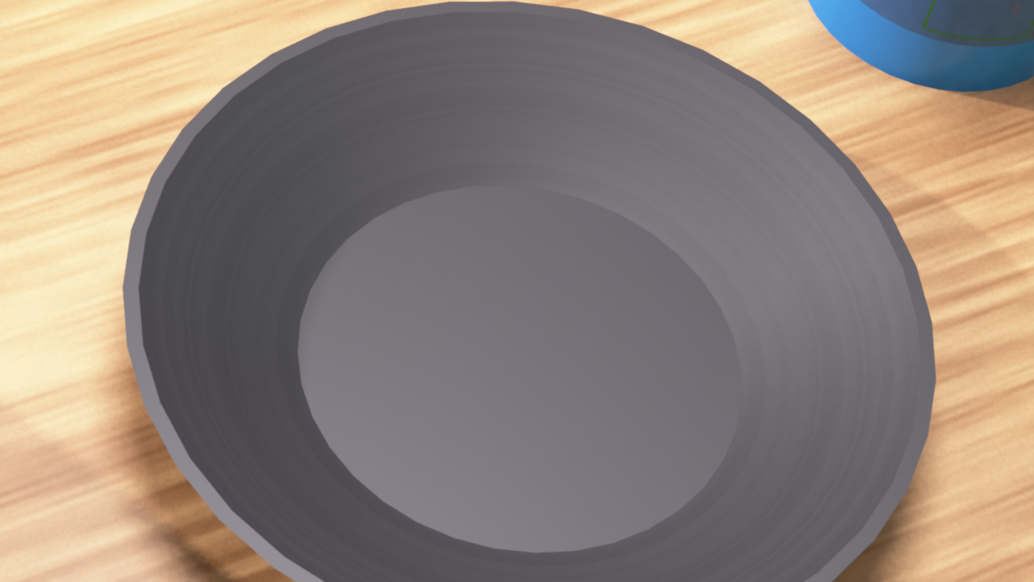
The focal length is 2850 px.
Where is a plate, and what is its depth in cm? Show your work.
Location: (526, 311)
Edges: (122, 291), (922, 291)
Size in pixels = 922 - 122 = 800 px
Physical size: about 15.6 cm
Depth = focal length * physical size / size in pixels = 2850 * 15.6 / 800 = 55.6 cm
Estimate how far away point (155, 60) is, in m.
0.599
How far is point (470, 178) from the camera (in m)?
0.586
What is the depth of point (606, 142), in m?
0.591
